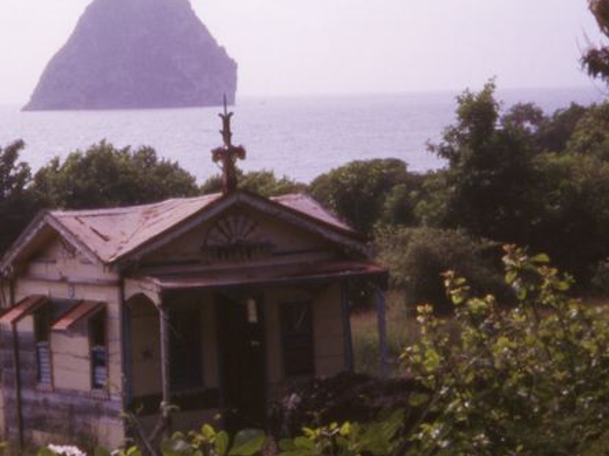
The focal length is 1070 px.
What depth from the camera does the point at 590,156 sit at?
43.5m

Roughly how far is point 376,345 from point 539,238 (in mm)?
11918

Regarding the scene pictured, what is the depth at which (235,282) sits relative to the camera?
1943 cm

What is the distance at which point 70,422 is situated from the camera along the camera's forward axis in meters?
21.3

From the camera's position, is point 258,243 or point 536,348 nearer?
point 536,348

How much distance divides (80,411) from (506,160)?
20536mm

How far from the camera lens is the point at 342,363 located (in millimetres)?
21866

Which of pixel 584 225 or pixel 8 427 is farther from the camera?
pixel 584 225

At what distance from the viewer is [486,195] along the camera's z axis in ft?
122

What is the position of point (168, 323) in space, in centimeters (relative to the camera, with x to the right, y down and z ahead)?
(-250, 174, 1947)

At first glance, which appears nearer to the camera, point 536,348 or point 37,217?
point 536,348

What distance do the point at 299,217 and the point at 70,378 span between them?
18.5 ft

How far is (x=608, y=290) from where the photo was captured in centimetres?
3484

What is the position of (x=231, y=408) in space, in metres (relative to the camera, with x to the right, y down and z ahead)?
(-1.42, 3.43, 20.59)

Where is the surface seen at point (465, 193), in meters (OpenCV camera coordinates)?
(5.48, -1.20, 37.03)

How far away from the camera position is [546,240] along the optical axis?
37.8m

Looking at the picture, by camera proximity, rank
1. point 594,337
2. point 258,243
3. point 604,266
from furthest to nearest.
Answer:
point 604,266 > point 258,243 > point 594,337

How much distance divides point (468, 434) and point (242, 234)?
15.1m

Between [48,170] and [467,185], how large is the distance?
21711 millimetres

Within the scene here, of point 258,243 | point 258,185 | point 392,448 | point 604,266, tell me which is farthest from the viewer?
point 258,185

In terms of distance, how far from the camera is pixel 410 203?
44.4 metres

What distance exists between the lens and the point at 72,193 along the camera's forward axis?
160 feet

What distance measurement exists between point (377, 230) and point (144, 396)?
2272 cm
